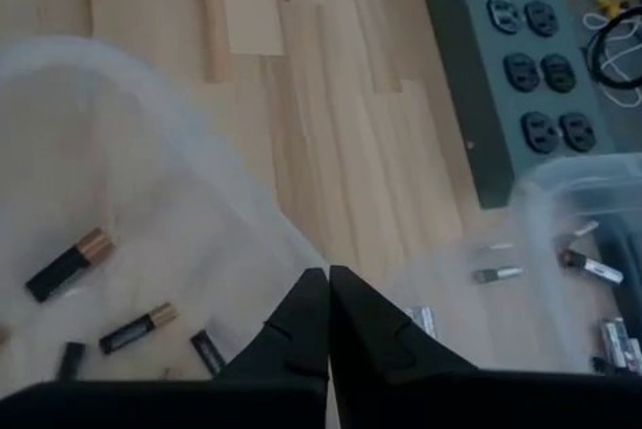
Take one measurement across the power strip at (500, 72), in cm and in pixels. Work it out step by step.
Actual span ≈ 11.4 cm
Edges: (450, 87), (579, 51)
Apparent span = √((579 − 450)² + (87 − 51)²) = 134 px
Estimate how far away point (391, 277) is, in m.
0.303
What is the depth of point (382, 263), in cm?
30.5
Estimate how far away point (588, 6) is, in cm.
181.7
